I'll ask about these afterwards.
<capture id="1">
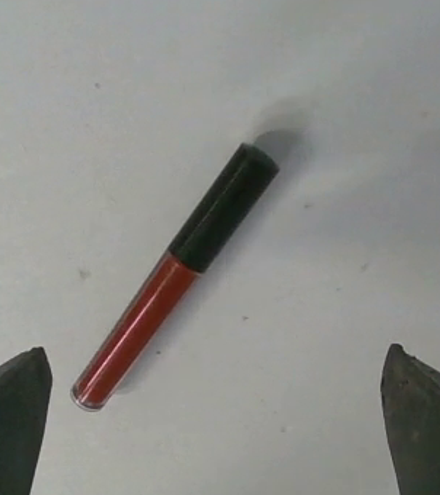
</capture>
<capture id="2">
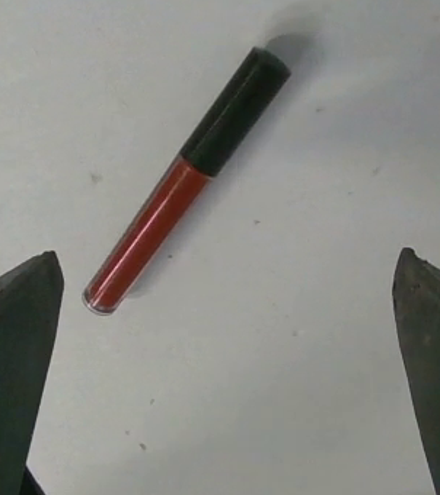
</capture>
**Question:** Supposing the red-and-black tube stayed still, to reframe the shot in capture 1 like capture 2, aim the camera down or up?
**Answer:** down

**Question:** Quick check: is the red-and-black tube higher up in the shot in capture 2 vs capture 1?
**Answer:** yes

